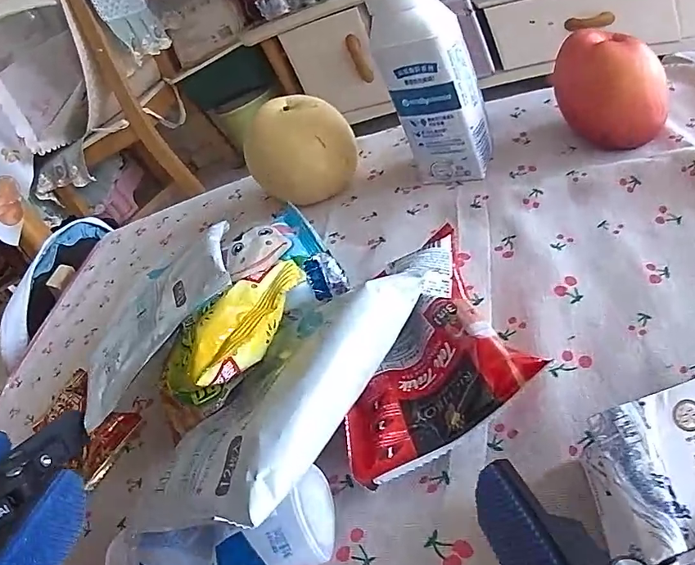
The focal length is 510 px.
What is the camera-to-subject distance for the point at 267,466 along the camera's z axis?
125 mm

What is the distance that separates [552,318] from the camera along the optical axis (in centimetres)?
21.1

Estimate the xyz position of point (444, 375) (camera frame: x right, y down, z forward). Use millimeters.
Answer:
(38, 35, 190)

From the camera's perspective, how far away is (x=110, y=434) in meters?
0.25

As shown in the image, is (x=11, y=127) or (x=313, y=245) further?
(x=11, y=127)

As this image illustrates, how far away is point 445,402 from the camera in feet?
0.60

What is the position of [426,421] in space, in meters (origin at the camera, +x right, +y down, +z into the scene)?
(0.030, 0.051, 0.182)

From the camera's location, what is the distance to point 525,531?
0.09 meters

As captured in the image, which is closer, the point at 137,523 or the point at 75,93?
the point at 137,523

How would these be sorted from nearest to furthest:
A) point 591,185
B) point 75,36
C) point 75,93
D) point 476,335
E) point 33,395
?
point 476,335
point 591,185
point 33,395
point 75,36
point 75,93

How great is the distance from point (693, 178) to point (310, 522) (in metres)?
0.26

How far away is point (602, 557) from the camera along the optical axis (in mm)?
71

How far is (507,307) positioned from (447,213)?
88 millimetres

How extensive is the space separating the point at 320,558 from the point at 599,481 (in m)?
0.10

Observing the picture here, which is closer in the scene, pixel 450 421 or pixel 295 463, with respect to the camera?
pixel 295 463

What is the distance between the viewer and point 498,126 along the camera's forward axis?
34.6cm

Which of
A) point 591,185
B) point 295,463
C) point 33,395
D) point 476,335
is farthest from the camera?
point 33,395

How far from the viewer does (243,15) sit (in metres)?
1.36

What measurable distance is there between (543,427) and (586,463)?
2.6 cm

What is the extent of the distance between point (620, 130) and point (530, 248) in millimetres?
105

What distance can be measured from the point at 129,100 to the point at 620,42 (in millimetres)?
1292

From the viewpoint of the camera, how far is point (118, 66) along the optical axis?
1182 millimetres

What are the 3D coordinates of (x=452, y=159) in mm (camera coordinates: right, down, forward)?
(67, -78, 307)
